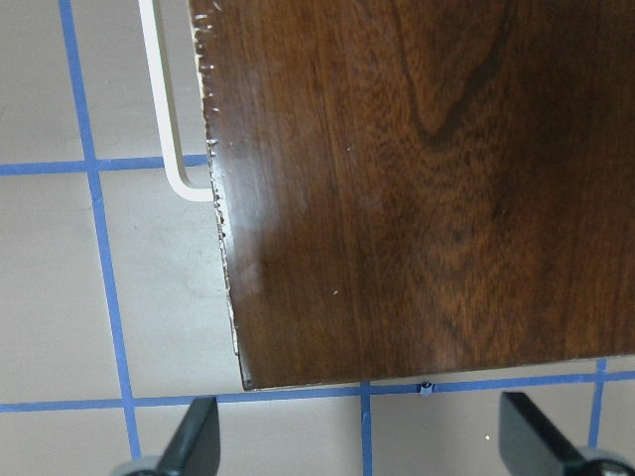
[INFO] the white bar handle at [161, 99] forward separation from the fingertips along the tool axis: 0.112m
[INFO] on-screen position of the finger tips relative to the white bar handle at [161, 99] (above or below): below
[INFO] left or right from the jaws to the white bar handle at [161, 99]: left
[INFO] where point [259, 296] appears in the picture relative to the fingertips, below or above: above
